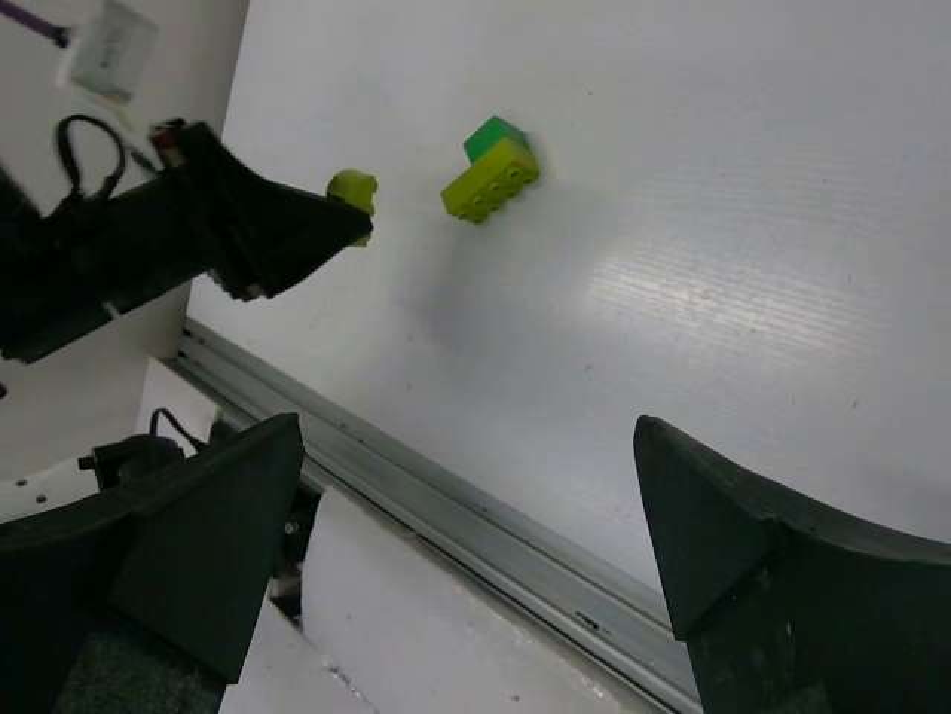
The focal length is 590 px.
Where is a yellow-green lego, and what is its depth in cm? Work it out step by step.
Pixel: (507, 167)
Edge pixels: (450, 213), (530, 150)
Size in pixels = √((530 − 450)² + (213 − 150)²) = 102 px
Physical size ≈ 6.8 cm
Depth = focal length × physical size / size in pixels = 590 × 6.8 / 102 = 39.3 cm
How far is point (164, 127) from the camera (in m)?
0.29
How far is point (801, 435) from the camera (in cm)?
29.1
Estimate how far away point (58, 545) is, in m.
0.07
